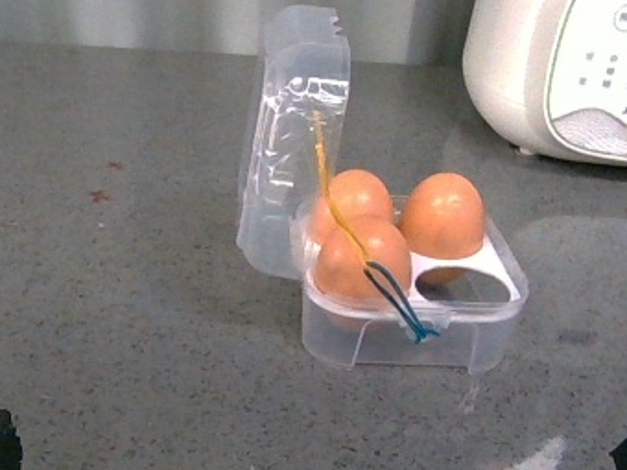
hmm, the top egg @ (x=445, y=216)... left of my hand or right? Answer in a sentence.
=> To center on the top egg @ (x=445, y=216), the arm must translate right.
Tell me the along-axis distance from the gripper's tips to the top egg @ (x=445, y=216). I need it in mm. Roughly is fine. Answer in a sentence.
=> In the pointing direction, the distance still to close between the jaws and the top egg @ (x=445, y=216) is 237 mm.
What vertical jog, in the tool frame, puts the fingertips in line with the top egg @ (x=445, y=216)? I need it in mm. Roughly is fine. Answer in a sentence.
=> For the arm to point straight at the top egg @ (x=445, y=216), its up/down shift in gripper coordinates is 76 mm down.
